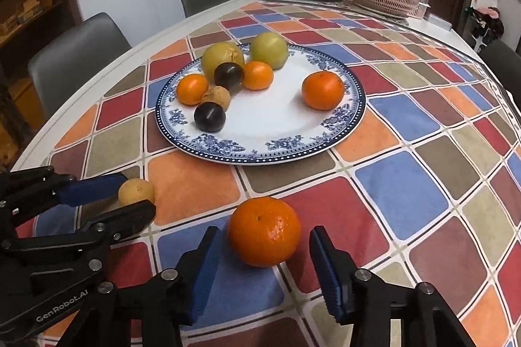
Suppose the orange seen at 264,230 is centered in the frame; which way should the camera turn to center the tan fruit seen at 136,192 instead, left or right?
A. right B. left
B.
To make space for a caption beside the tan fruit seen at 136,192, away from the orange seen at 264,230, should the image be padded on the right or left edge?
A. left B. right
A.
